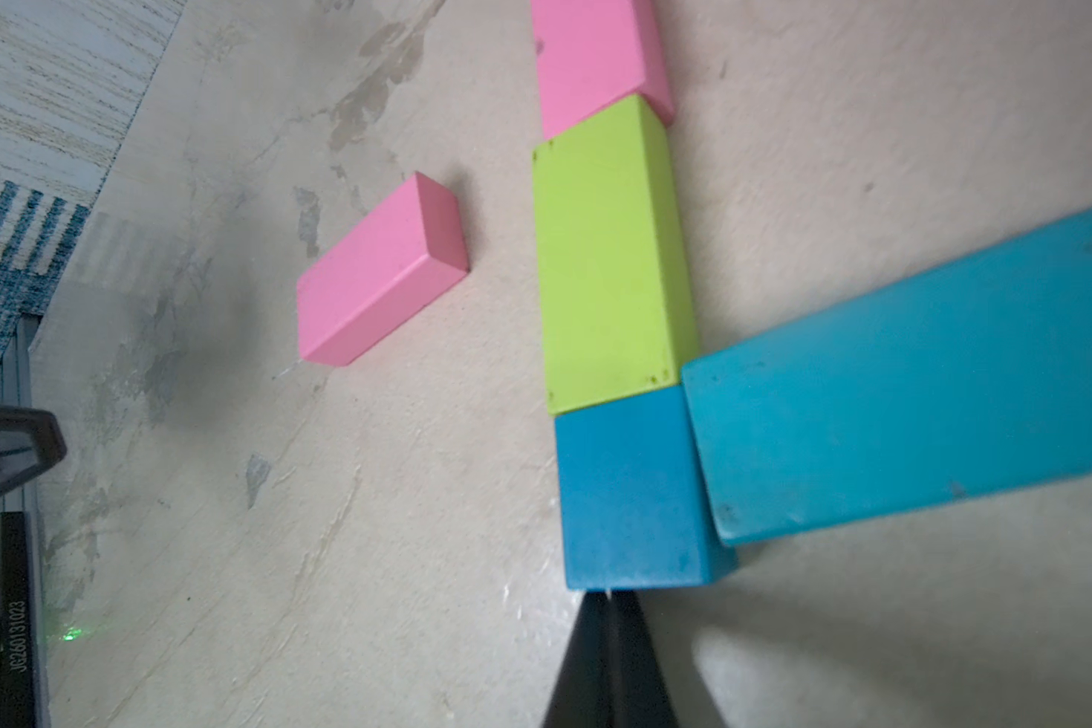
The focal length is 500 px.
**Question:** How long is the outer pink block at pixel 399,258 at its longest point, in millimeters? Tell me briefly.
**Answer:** Tip to tip, the outer pink block at pixel 399,258 measures about 66 mm.

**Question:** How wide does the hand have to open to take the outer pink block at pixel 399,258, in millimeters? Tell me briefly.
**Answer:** In reality, the outer pink block at pixel 399,258 is 33 mm wide.

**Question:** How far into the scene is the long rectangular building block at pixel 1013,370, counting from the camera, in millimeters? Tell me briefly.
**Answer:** Measured from the camera, the long rectangular building block at pixel 1013,370 is 66 mm away.

